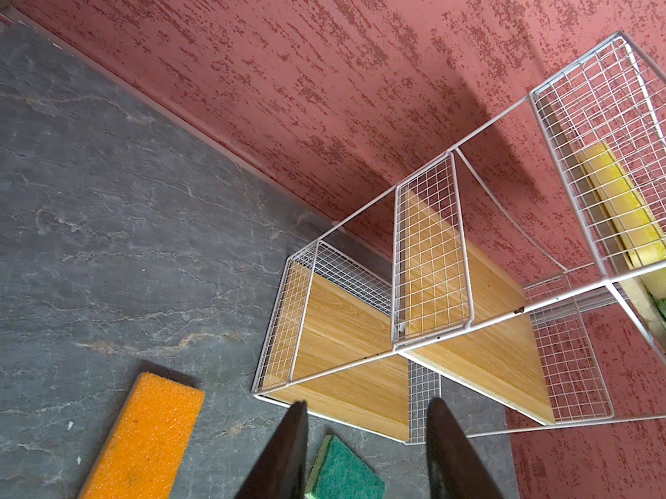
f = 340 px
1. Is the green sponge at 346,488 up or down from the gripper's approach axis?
Down
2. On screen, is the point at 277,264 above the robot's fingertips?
Yes
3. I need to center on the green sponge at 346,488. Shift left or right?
Left
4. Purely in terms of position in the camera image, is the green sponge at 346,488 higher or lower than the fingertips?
Lower
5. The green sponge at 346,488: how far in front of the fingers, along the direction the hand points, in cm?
About 19.2 centimeters
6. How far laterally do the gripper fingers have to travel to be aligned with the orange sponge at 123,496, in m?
Left by 0.210 meters
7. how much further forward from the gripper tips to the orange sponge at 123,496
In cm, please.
About 10.4 centimeters
